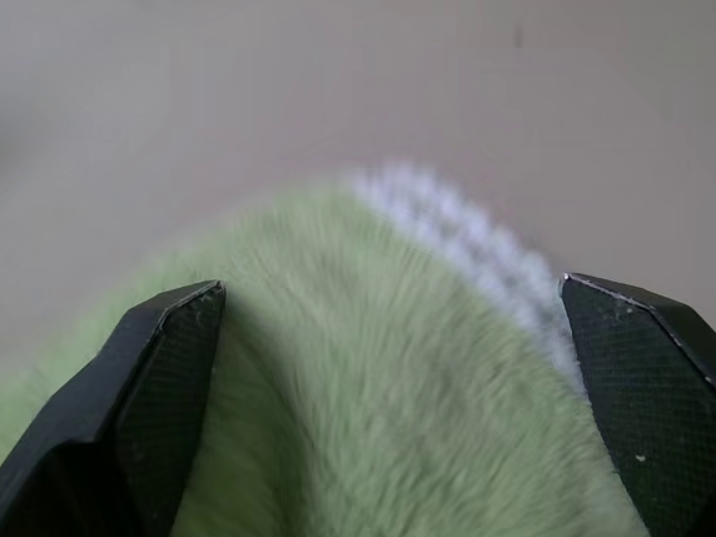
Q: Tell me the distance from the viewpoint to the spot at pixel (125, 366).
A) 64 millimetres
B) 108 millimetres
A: A
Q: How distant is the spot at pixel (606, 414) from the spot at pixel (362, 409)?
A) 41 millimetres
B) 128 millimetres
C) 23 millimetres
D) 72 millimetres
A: A
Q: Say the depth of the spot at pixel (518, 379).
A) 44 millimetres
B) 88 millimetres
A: B
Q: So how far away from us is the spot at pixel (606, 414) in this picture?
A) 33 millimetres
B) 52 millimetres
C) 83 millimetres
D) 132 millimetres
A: C
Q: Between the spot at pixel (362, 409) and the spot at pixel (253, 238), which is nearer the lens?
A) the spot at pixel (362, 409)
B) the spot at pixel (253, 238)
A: A
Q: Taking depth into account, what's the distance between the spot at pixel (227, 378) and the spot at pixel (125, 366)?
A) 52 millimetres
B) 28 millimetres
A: B
